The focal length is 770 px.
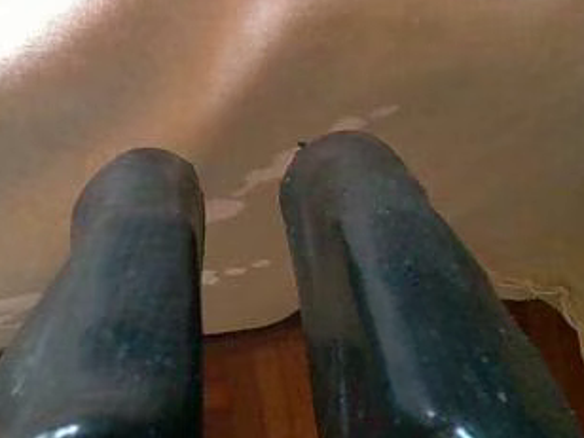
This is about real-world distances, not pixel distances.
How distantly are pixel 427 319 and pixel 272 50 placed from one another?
3.47 inches

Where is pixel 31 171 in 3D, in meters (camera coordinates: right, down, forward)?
(-0.053, -0.010, 0.152)

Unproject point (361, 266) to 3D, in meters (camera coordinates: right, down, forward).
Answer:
(0.006, 0.004, 0.069)

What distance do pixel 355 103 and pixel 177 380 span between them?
0.356 feet

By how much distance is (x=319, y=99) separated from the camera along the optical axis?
0.507 feet

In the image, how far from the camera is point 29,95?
139 mm

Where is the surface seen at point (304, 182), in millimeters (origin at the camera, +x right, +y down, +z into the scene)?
(1, -5, 101)

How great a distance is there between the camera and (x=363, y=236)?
0.237 feet

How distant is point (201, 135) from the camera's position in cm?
15.2

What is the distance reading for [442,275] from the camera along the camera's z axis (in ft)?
0.221

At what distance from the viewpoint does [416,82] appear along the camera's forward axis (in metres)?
0.157

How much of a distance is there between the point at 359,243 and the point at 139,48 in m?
0.080

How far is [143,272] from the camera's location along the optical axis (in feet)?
0.215

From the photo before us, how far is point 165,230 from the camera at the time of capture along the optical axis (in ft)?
0.243

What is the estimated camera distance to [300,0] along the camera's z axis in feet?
0.443
